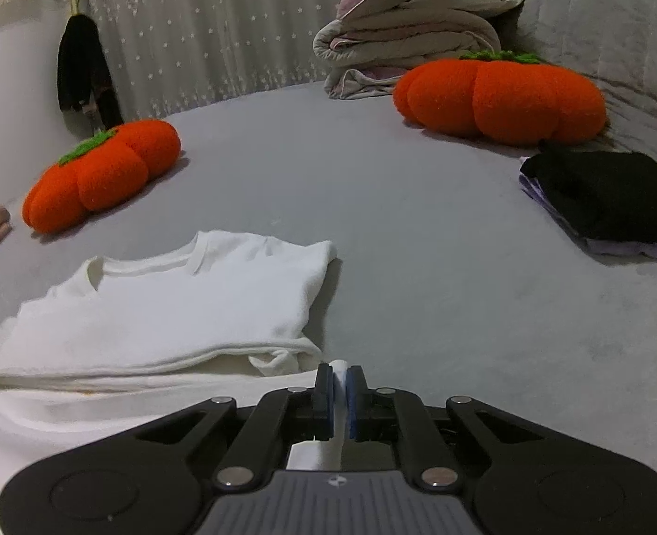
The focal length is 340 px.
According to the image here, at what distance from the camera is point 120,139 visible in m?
0.538

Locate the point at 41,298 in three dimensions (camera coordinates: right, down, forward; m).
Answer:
(-0.371, 0.031, 0.335)

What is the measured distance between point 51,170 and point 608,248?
2.949ft

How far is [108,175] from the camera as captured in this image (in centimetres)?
48.0

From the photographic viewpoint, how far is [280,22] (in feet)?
6.202

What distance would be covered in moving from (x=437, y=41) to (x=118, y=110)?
8.094ft

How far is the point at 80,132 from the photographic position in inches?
83.44

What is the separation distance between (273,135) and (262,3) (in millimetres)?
1908

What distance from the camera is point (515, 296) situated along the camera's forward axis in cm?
22.5

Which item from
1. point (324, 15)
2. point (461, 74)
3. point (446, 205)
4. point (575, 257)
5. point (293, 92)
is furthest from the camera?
point (324, 15)

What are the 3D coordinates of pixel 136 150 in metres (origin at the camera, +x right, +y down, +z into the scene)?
(-0.341, -0.212, 0.528)

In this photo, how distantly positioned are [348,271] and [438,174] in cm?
20.4

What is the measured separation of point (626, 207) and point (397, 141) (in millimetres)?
358

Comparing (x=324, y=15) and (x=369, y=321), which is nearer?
(x=369, y=321)

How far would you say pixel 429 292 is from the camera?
0.799 feet

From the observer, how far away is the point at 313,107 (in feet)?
2.733

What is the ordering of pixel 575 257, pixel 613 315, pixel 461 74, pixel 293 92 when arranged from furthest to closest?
pixel 293 92 > pixel 461 74 > pixel 575 257 > pixel 613 315

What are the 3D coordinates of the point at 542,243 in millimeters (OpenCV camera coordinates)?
(189, -24, 266)

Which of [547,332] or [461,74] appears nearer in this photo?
[547,332]

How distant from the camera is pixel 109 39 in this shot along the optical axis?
1.808m

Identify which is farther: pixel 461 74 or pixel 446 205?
pixel 461 74

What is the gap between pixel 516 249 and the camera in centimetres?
26.6

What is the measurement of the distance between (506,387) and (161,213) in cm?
45.5
